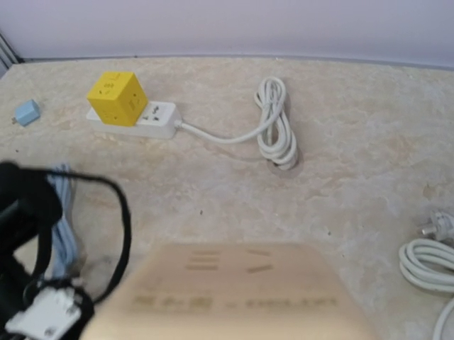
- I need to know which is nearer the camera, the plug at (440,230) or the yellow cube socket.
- The plug.
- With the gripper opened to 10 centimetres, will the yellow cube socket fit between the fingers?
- Yes.
